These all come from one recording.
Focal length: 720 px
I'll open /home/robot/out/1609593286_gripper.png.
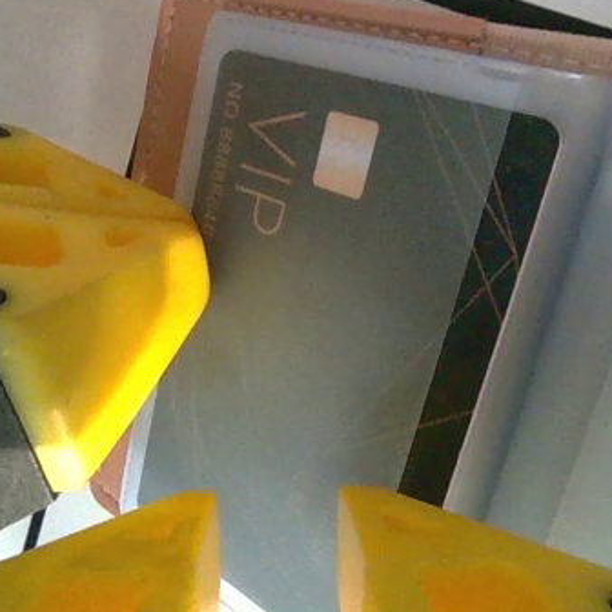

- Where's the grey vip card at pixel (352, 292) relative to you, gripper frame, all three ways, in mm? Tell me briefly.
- Move 11 millimetres right, 21 millimetres up and 25 millimetres forward.
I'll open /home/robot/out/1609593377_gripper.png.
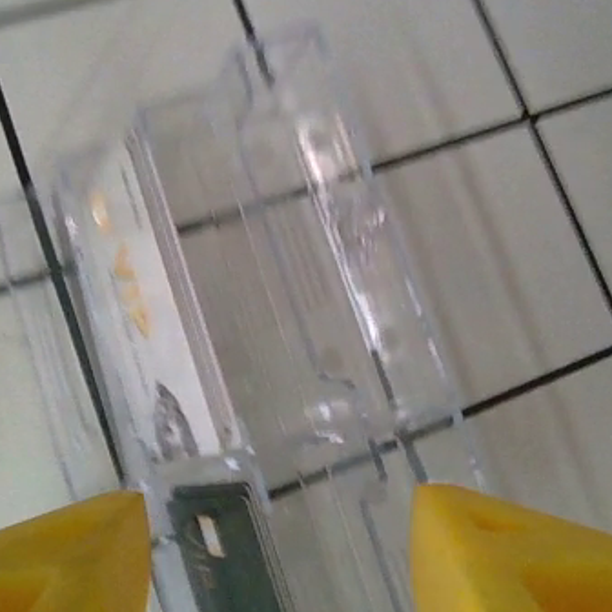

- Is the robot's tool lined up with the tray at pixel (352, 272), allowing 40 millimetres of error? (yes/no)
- no
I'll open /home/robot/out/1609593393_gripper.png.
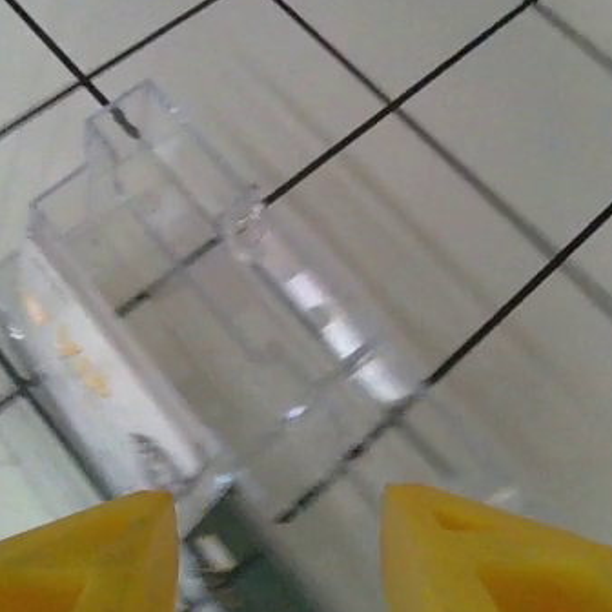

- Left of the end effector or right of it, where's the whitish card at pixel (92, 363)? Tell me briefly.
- For the whitish card at pixel (92, 363), it's left.
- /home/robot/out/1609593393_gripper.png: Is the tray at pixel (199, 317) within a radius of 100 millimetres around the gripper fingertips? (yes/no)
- no
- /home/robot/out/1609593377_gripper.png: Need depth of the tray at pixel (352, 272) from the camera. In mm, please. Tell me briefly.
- The tray at pixel (352, 272) sits about 272 millimetres away.
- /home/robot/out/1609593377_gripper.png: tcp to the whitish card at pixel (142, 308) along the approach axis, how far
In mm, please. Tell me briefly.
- Approx. 105 millimetres.
